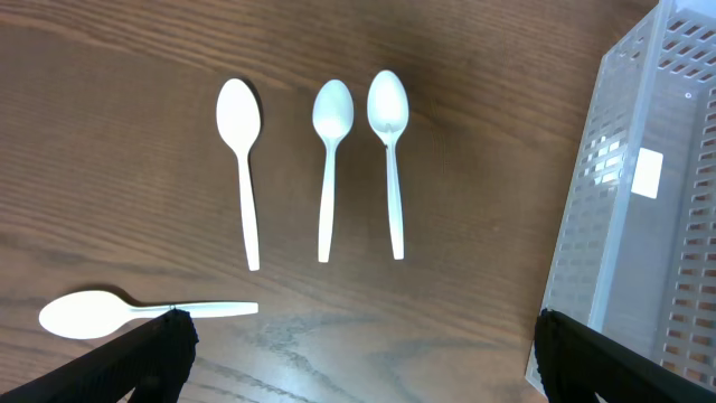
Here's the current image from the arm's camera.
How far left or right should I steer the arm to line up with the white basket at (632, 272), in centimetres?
24.5 centimetres right.
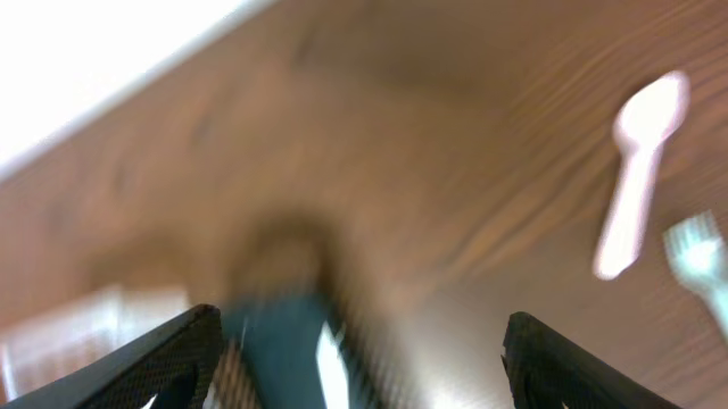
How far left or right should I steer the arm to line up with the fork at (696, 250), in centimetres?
27.1 centimetres right.
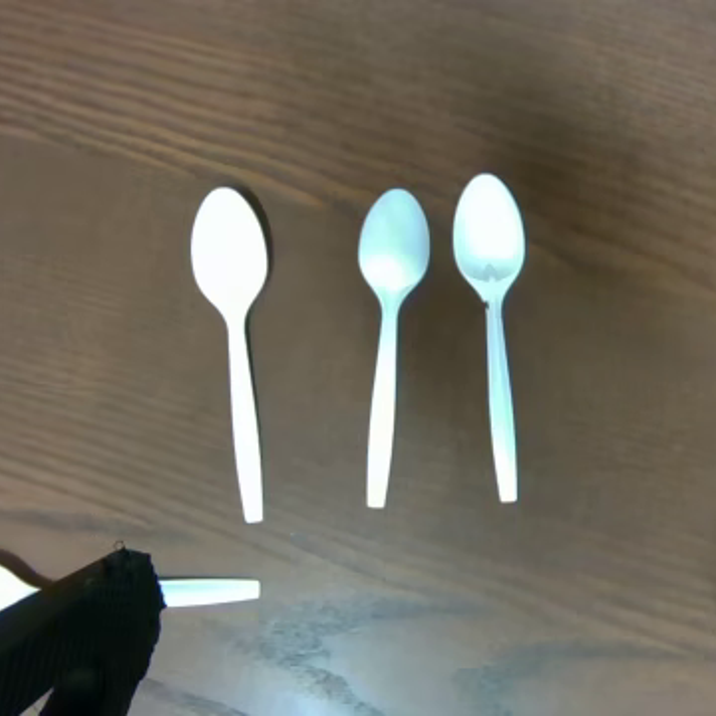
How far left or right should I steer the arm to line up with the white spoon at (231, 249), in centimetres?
11.4 centimetres left.
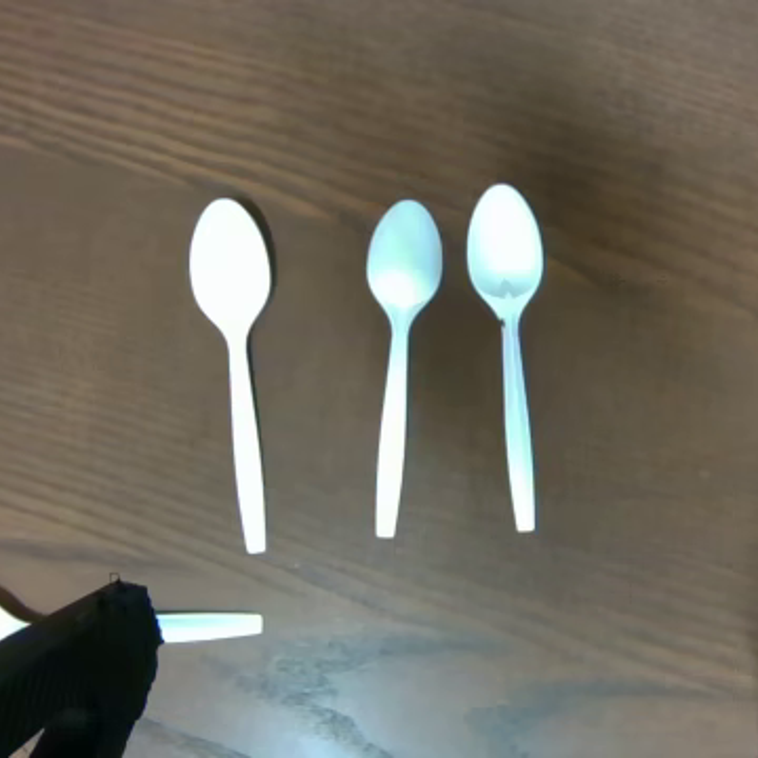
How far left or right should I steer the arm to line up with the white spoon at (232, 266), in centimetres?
11.4 centimetres left.
